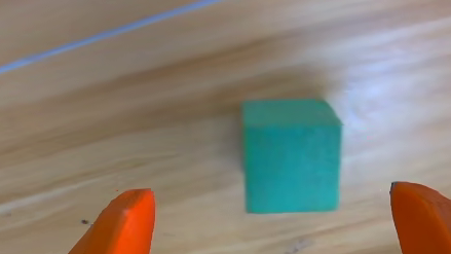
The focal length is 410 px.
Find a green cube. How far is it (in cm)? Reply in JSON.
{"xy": [292, 136], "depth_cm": 16.3}
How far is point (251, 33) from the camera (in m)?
0.18
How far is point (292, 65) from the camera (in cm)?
19.1
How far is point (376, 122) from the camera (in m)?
0.20
